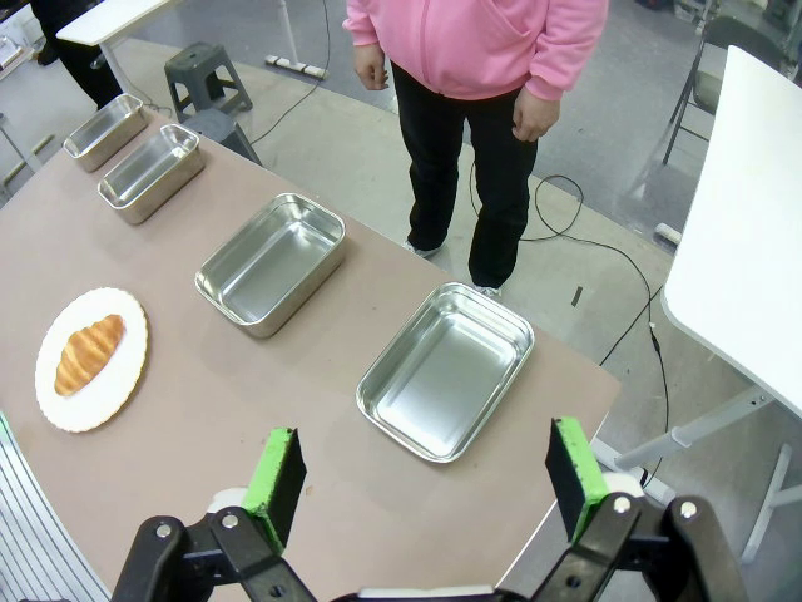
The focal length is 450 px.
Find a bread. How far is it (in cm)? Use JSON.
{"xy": [90, 348], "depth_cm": 51.9}
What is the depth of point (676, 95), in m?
2.224
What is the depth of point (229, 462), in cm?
47.4
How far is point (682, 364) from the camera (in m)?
1.416
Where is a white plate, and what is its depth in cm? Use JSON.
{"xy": [84, 410], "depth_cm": 49.2}
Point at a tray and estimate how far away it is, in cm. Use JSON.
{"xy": [441, 376], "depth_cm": 51.8}
